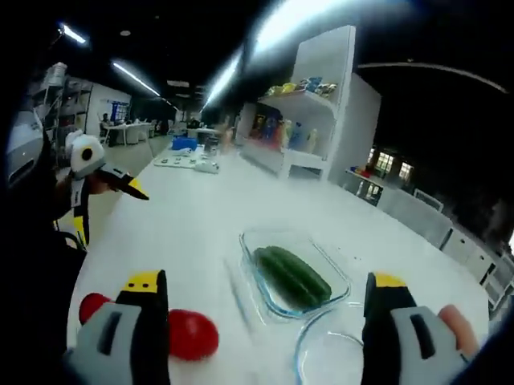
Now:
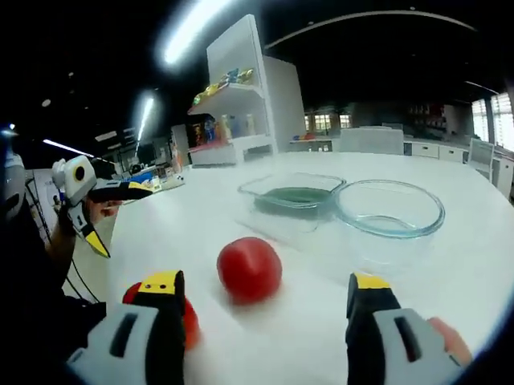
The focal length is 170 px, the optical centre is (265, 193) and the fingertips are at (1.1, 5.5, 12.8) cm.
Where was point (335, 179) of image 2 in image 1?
[343, 279]
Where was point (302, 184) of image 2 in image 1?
[311, 262]
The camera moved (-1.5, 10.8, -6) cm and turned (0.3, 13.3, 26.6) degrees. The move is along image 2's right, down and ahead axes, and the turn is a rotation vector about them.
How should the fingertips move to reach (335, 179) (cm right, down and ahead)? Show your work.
Same point in image 1: (343, 279)
Lens distortion: too large to triangulate
Depth by eye: about 31.0 cm
Right of the camera: about 13.7 cm
Down from the camera: about -2.7 cm
Offset = (right, down, depth) - fingertips = (13.7, -2.7, 31.0) - (1.1, 5.5, 12.8) = (12.6, -8.2, 18.2) cm
Is that point where the fingertips would close? no
